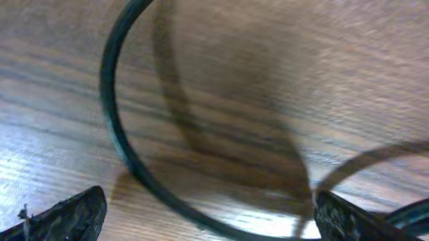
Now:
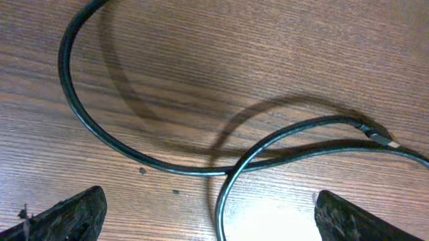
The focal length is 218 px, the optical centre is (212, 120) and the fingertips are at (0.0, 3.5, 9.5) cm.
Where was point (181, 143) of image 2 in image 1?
[259, 196]
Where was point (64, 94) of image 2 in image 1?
[103, 115]
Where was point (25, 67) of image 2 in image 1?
[57, 77]
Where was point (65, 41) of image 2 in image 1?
[110, 48]
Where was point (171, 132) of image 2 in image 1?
[246, 179]
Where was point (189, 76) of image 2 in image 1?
[276, 100]
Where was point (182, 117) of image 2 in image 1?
[263, 159]
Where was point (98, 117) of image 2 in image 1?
[143, 150]
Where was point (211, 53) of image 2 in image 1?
[312, 68]
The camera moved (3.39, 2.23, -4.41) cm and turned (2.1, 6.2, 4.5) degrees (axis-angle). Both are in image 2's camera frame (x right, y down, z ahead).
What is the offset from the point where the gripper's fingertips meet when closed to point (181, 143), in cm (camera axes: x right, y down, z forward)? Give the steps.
Same point in image 1: (259, 196)
Lens distortion: small
Without the rotation = (259, 196) rotated by (-2.1, -6.2, -4.5) degrees = (241, 201)
Shift in x = 241 - 181 = 60 px
Pixels from centre = 241 - 212 = 29 px
Depth = (focal length * move right - pixels from centre * move ahead) / shift = (218 * 3.39 - 29 * (-4.41)) / 60 = (739.02 - (-127.89)) / 60 = 866.91 / 60 = 14.4 cm
Right of the camera = (x - centre x) * depth / focal length = (181 - 212) * 14.4 / 218 = -2.0 cm
Down from the camera = (y - centre y) * depth / focal length = (143 - 120) * 14.4 / 218 = 1.5 cm
From the fingertips = (right, down, depth) - fingertips = (-2.0, 1.5, 14.4) - (0.0, 3.5, 9.5) = (-2.0, -2.0, 4.9) cm
Is that point where the fingertips would close? no
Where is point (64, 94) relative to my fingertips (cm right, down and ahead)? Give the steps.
Same point in image 1: (103, 115)
Lens distortion: small
Without the rotation = (103, 115) rotated by (-2.1, -6.2, -4.5) degrees = (72, 133)
Shift in y = 133 - 94 = 39 px
Pixels from centre = 133 - 120 = 13 px
Depth = (focal length * move down - pixels from centre * move ahead) / shift = (218 * 2.23 - 13 * (-4.41)) / 39 = (486.14 - (-57.33)) / 39 = 543.47 / 39 = 13.9 cm
Right of the camera = (x - centre x) * depth / focal length = (64 - 212) * 13.9 / 218 = -9.4 cm
Down from the camera = (y - centre y) * depth / focal length = (94 - 120) * 13.9 / 218 = -1.7 cm
From the fingertips = (right, down, depth) - fingertips = (-9.4, -1.7, 13.9) - (0.0, 3.5, 9.5) = (-9.4, -5.2, 4.4) cm
Is that point where the fingertips would close? no
